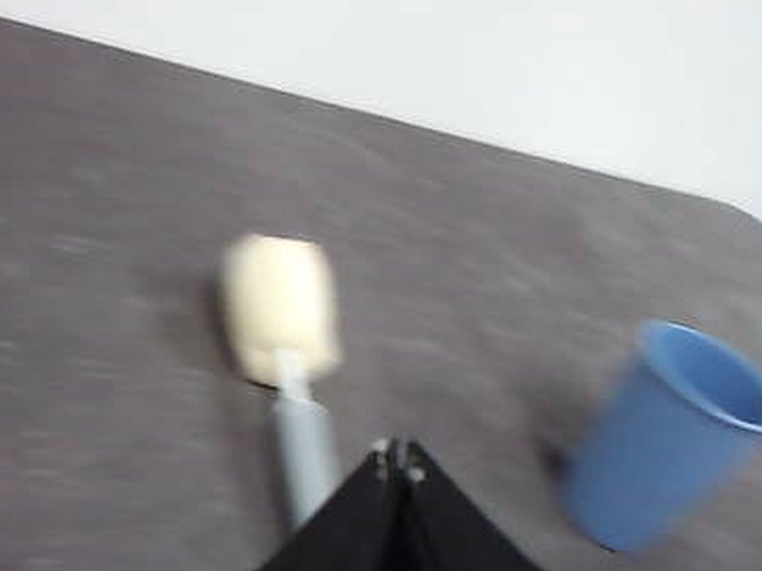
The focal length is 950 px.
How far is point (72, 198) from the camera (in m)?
0.571
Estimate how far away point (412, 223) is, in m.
0.758
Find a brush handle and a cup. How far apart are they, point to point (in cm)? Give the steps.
Brush handle: pixel (309, 464), depth ≈ 42.7 cm
Cup: pixel (691, 408), depth ≈ 46.2 cm
Gap in the image plane ≈ 18.3 cm
Depth gap = 46.2 - 42.7 = 3.5 cm
Distance = sqrt(gap in the image plane^2 + depth gap^2) = sqrt(18.3^2 + 3.5^2) = 18.6 cm
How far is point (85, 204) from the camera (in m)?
0.570
